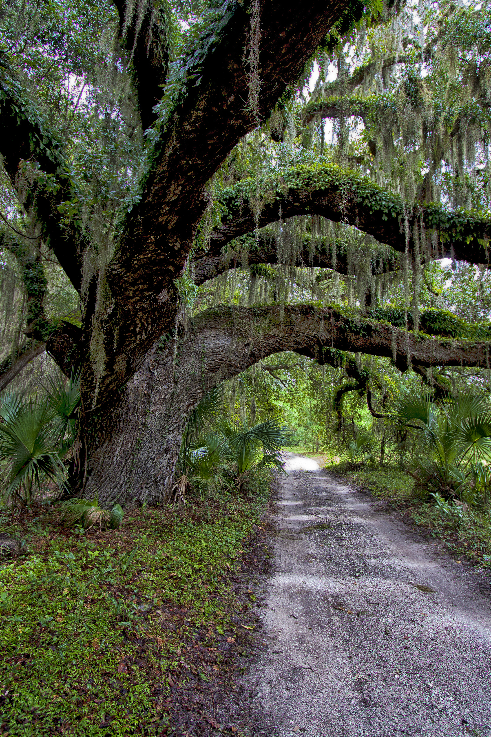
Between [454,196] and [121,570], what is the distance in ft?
24.0

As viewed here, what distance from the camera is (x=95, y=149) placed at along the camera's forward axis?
5129 mm

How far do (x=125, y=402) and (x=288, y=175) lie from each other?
399cm

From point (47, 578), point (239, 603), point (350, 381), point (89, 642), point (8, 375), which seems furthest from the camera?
point (350, 381)

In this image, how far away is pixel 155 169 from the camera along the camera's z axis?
282 centimetres

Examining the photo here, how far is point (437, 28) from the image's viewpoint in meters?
5.77

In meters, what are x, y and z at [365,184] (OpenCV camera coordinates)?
(1.79, -2.74, 5.20)

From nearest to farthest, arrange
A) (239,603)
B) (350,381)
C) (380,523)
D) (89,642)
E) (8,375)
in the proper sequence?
(89,642) → (239,603) → (380,523) → (8,375) → (350,381)

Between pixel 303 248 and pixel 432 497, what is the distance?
5173mm

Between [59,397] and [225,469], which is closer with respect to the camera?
[59,397]

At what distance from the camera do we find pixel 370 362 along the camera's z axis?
959 cm

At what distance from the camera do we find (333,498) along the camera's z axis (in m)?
8.48

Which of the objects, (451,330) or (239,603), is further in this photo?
(451,330)

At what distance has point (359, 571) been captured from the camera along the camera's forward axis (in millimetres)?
3830

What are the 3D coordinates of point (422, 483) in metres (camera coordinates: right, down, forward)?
(3.22, 2.10, 6.36)

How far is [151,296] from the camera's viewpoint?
354 cm

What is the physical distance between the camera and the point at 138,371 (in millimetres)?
4816

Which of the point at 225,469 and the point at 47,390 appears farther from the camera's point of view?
the point at 225,469

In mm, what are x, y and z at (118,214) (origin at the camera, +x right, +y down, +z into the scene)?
(-1200, -1450, 3295)

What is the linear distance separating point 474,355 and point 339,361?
2712 mm

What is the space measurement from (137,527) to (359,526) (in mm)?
3623

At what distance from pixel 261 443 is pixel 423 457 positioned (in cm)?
296

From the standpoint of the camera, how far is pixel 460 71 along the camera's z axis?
18.9 feet
